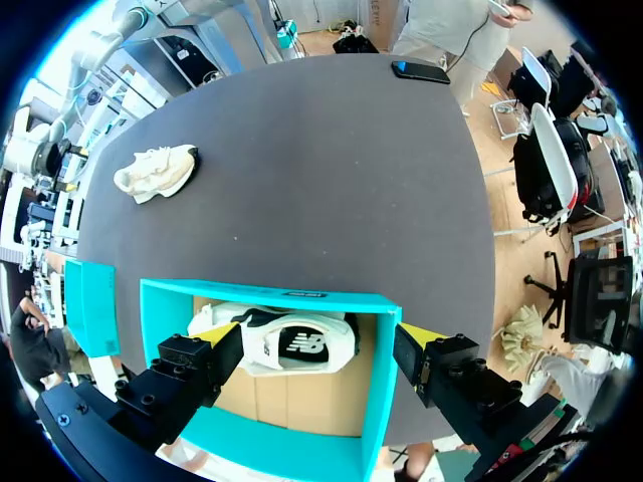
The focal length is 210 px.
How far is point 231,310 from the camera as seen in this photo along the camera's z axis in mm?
305

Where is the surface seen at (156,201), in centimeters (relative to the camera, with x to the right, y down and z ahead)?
(-44.3, -12.1, 44.2)

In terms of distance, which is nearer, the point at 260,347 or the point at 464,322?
the point at 260,347

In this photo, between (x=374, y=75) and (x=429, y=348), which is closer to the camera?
(x=429, y=348)

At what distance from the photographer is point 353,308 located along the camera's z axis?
199 mm

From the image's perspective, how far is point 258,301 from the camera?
0.21 meters

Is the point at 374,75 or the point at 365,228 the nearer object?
the point at 365,228

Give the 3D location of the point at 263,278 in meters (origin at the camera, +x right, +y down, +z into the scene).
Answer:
(-0.098, 0.057, 0.362)

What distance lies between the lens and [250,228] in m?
0.38

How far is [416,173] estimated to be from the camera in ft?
1.14

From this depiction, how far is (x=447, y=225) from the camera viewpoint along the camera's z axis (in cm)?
32.7

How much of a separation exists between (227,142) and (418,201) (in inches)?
17.10

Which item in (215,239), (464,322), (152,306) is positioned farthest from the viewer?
(215,239)

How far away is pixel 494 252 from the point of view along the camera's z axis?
0.997 feet

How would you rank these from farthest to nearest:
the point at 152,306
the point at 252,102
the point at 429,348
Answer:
the point at 252,102
the point at 152,306
the point at 429,348

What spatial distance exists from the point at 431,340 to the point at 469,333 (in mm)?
327

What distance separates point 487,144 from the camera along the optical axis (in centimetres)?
105.2

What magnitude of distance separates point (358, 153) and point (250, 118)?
0.912ft

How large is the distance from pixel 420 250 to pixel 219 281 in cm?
37.0

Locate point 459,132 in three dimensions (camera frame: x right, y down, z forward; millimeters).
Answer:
(311, -254, 346)

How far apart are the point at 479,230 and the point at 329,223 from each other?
0.29 meters

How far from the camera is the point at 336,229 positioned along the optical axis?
355 millimetres
